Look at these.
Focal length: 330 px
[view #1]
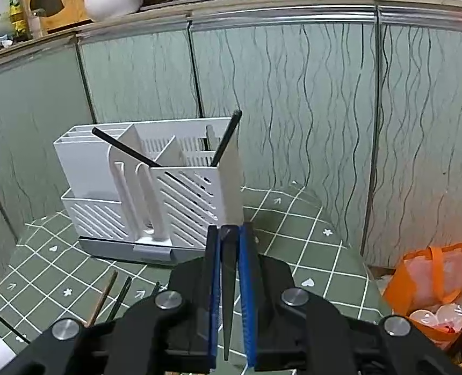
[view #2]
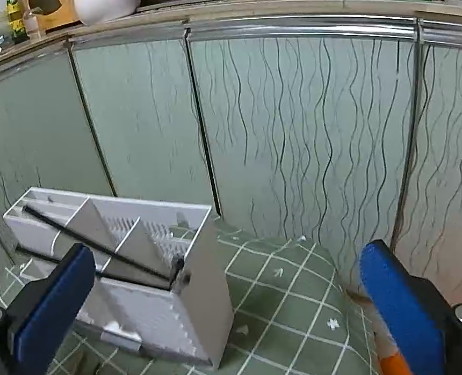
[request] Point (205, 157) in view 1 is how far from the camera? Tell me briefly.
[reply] 42.7 cm.
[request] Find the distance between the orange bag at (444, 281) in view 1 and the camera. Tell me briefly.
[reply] Its depth is about 57.9 cm.
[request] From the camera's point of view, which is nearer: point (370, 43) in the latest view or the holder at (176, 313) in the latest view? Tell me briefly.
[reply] It looks like the holder at (176, 313) in the latest view is nearer.
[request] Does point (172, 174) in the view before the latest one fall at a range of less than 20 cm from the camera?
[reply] no
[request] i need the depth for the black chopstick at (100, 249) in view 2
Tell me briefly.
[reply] It's 26.9 cm away.
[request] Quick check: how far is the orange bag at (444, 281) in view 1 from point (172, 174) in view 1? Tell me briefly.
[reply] ~60.5 cm
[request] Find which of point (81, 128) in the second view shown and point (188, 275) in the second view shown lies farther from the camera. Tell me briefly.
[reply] It would be point (81, 128) in the second view shown.
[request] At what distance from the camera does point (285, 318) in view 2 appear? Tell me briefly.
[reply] Around 38.5 cm.
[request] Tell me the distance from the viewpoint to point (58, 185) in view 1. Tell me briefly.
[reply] 99.1 cm or so.
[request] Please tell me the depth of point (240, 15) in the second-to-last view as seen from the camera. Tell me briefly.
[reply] I'd estimate 66.8 cm.
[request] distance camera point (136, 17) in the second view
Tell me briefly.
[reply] 66.4 cm, roughly.
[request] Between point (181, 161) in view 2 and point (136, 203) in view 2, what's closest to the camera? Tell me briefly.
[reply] It looks like point (136, 203) in view 2 is nearer.
